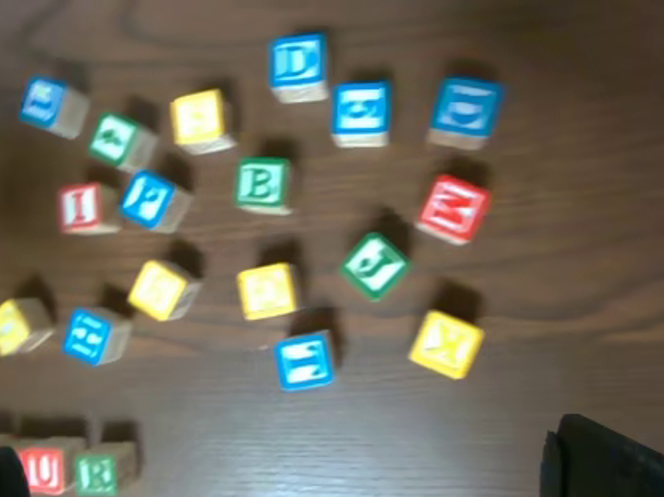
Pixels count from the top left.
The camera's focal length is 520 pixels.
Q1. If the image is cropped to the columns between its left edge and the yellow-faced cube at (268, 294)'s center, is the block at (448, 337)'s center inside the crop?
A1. No.

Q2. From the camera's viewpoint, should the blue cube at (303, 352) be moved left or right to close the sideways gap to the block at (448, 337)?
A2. Right.

